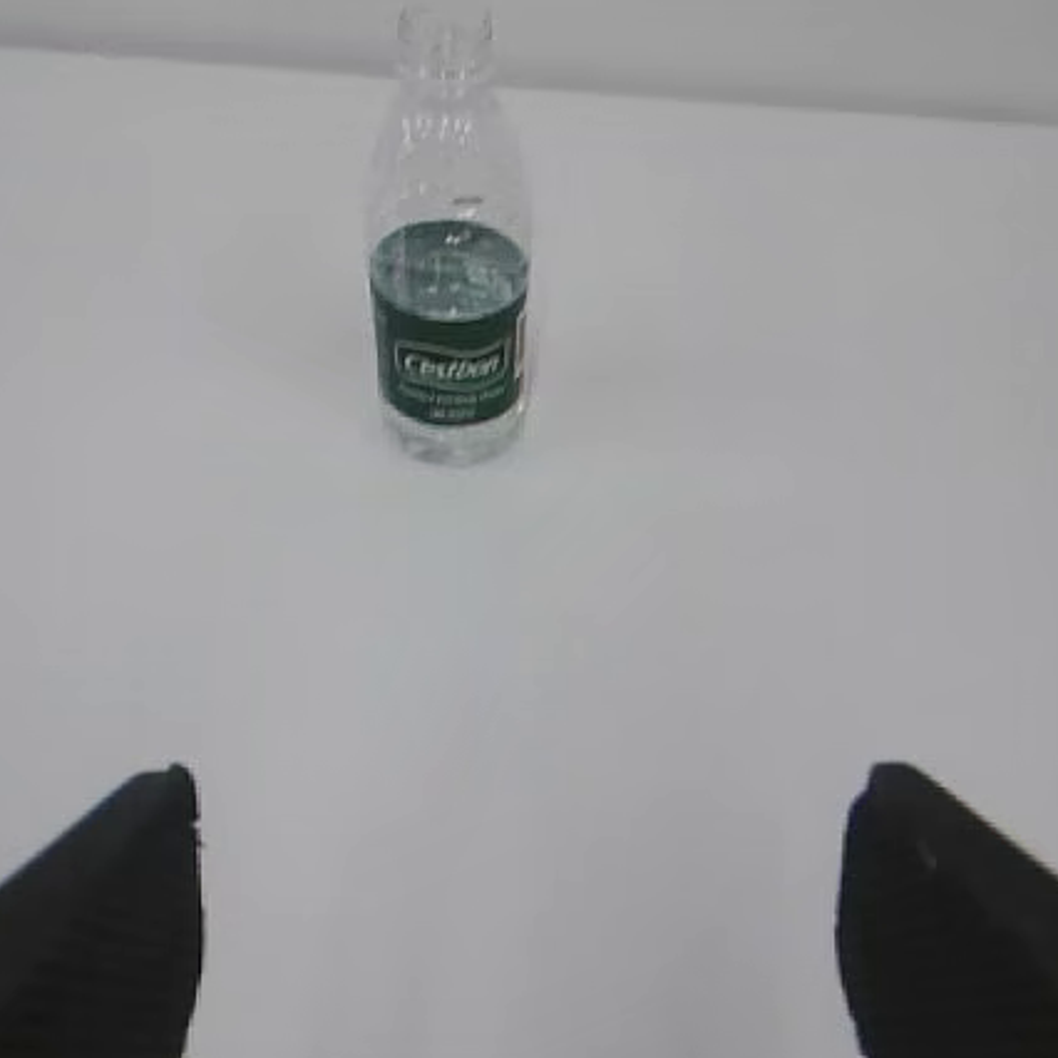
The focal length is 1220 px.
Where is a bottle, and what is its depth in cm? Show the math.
Pixel: (450, 204)
Edge pixels: (368, 235), (527, 235)
Size in the image = 527 − 368 = 159 px
True size ≈ 5.4 cm
Depth = focal length × true size / size in the image = 1220 × 5.4 / 159 = 41.4 cm
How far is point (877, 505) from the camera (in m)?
0.472
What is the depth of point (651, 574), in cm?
44.8
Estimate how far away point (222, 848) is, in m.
0.374
